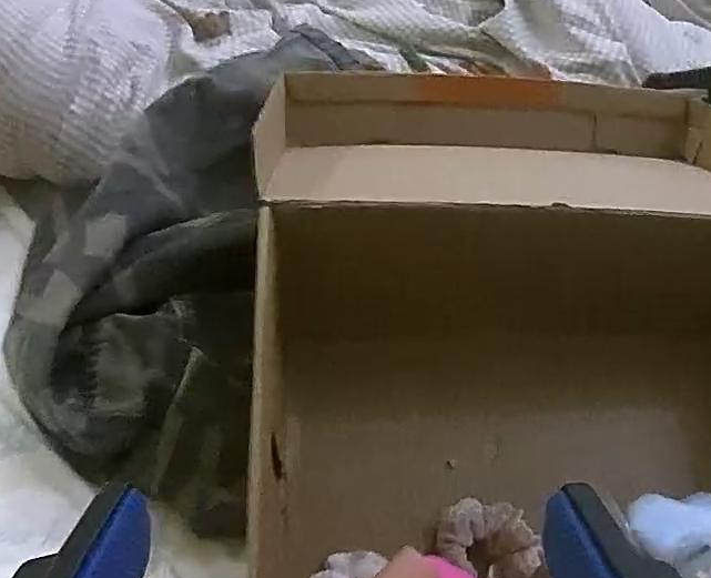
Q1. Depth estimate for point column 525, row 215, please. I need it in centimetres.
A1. 28.5 centimetres

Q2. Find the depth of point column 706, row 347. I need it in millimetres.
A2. 366 millimetres

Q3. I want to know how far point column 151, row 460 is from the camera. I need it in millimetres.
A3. 312 millimetres

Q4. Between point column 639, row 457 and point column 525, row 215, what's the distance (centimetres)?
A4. 14.7 centimetres

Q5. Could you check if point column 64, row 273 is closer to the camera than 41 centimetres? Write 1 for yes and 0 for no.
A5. 1

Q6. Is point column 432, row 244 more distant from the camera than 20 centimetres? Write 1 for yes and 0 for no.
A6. 1

